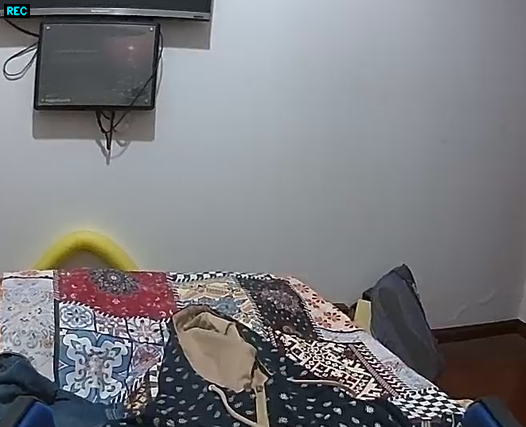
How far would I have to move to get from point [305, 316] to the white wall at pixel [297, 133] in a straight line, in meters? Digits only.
0.91

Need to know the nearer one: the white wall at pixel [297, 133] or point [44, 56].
point [44, 56]

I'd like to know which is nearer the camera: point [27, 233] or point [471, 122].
point [27, 233]

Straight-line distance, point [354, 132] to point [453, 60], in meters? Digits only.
0.58

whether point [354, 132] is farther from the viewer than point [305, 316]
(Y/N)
Y

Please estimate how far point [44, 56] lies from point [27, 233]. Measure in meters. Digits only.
0.59

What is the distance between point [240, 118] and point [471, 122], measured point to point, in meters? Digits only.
1.03

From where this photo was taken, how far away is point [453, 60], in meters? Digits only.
1.89

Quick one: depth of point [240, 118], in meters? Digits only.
1.67

